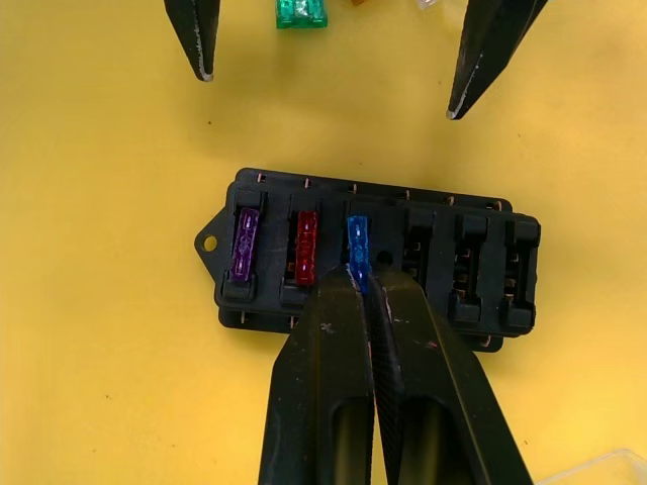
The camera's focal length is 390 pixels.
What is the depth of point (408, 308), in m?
0.072
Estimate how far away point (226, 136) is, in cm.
12.9
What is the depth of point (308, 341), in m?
0.067
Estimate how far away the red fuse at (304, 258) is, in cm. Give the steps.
Real size ≈ 2.1 cm
Edge pixels: (303, 285), (308, 211)
Size in the image = √((308 − 303)² + (285 − 211)²) = 74 px
Distance from the camera = focal length × real size / size in the image = 390 × 2.1 / 74 = 11.1 cm
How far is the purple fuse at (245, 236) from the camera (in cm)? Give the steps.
Real size ≈ 2.0 cm
Edge pixels: (238, 280), (250, 208)
Size in the image = √((250 − 238)² + (280 − 208)²) = 73 px
Distance from the camera = focal length × real size / size in the image = 390 × 2.0 / 73 = 10.7 cm
